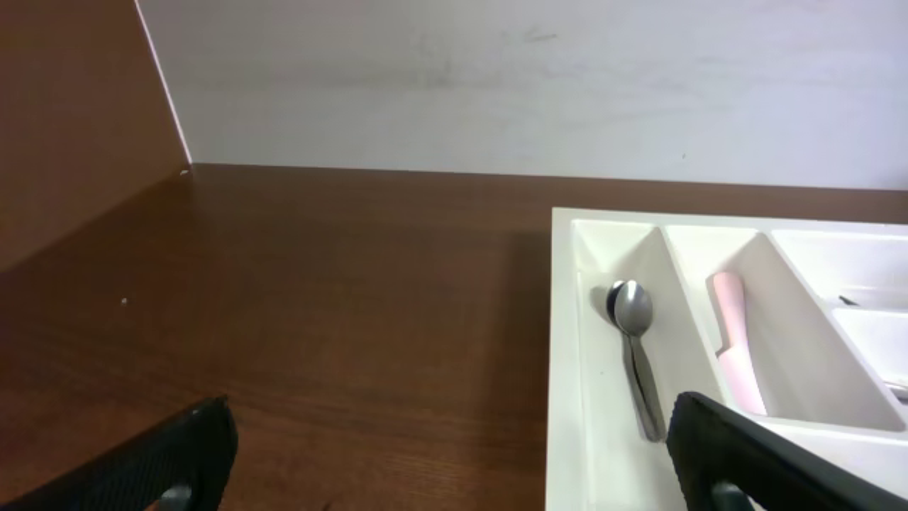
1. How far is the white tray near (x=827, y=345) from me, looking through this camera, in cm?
29.2 cm
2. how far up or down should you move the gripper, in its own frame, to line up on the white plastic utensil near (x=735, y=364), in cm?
Down: 13.3 cm
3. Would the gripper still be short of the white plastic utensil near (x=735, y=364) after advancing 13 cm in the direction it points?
Yes
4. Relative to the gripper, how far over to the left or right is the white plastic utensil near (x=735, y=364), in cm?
Right: 19.3 cm
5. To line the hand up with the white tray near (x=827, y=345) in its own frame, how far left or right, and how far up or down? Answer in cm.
Right: 23.9 cm, down: 10.8 cm
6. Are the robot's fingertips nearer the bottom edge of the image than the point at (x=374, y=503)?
No
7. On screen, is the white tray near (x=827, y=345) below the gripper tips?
No
